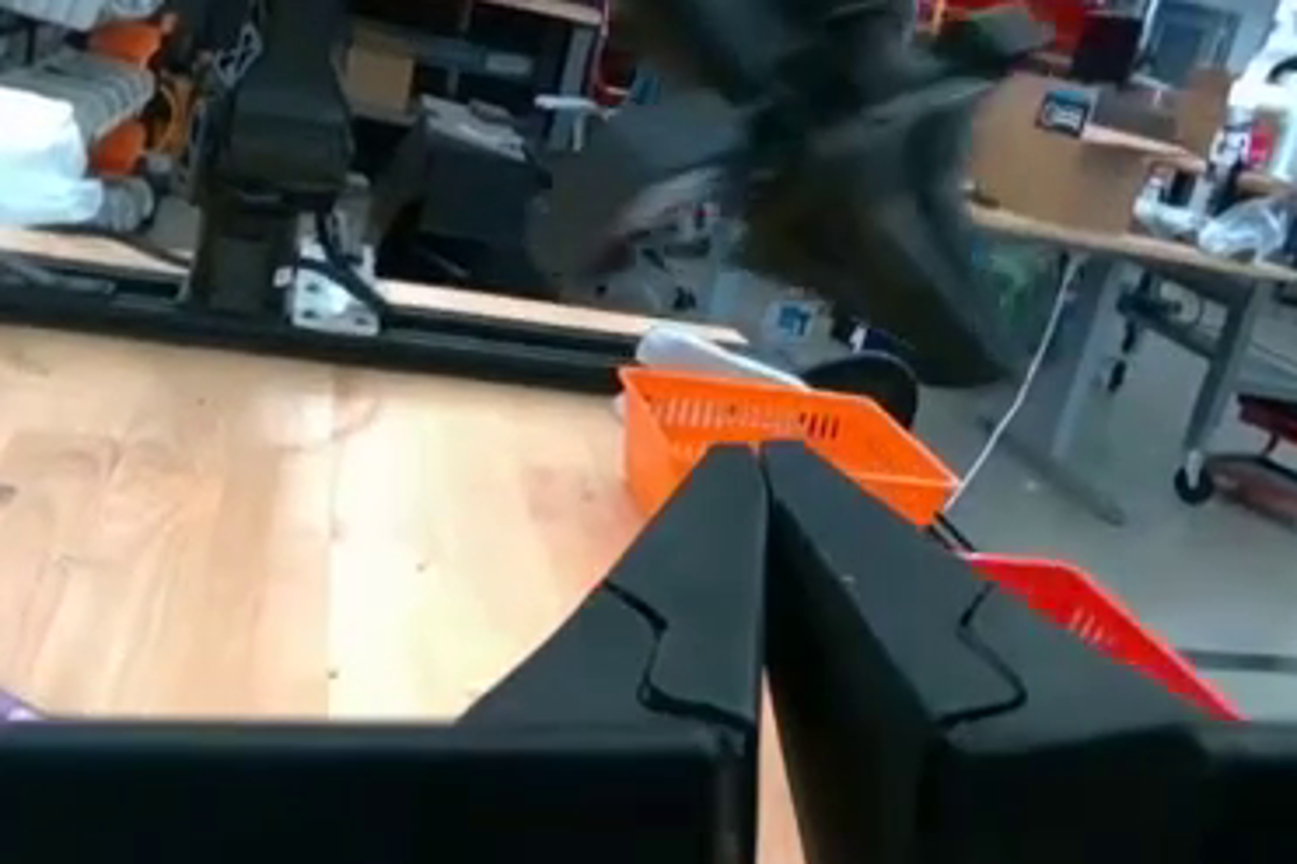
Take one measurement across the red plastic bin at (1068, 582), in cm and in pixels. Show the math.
True span ≈ 9.5 cm
Opposite edges: (1005, 557), (1222, 693)
Apparent span = √((1222 − 1005)² + (693 − 557)²) = 256 px
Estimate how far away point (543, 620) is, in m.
0.456
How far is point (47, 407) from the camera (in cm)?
53.6
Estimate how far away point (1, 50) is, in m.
2.482
